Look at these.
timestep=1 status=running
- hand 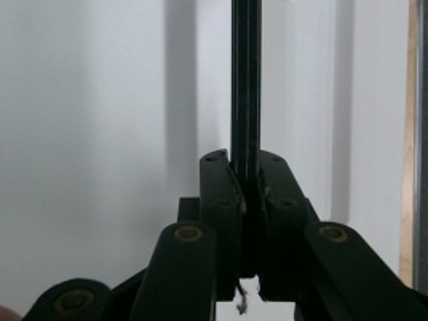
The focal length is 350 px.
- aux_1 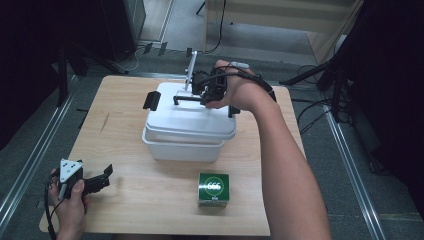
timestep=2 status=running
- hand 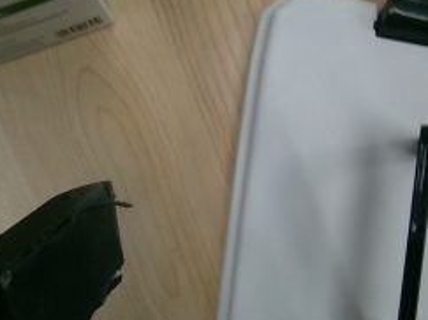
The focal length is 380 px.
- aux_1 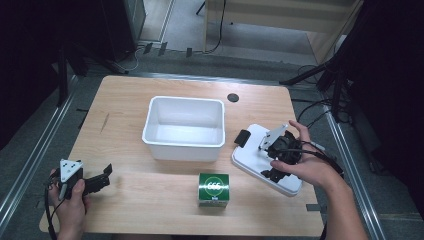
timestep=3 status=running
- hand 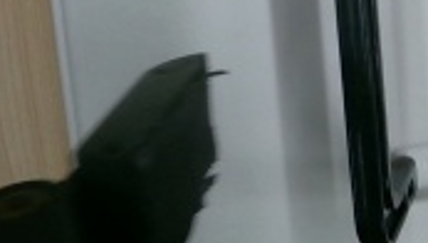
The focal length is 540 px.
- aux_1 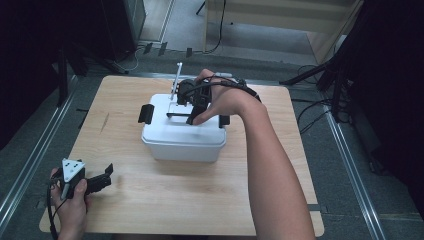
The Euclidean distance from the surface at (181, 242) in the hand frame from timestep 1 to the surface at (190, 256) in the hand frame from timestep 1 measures 0.5 cm.
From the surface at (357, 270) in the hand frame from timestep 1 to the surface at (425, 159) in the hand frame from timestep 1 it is 134.3 cm.
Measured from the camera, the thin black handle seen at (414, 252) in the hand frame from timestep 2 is 13.8 cm away.
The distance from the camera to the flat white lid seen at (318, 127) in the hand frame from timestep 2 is 17.5 cm.
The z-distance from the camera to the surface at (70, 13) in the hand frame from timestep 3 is 12.5 cm.
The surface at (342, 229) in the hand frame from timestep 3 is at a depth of 14.9 cm.
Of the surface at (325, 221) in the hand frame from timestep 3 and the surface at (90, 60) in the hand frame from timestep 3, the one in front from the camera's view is the surface at (90, 60) in the hand frame from timestep 3.
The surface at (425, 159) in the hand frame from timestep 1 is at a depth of 120.1 cm.
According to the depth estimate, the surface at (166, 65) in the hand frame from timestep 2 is 20.5 cm from the camera.
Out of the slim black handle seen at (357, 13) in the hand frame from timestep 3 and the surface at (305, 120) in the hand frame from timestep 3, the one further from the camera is the surface at (305, 120) in the hand frame from timestep 3.
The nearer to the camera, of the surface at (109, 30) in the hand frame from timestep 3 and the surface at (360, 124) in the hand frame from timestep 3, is the surface at (360, 124) in the hand frame from timestep 3.
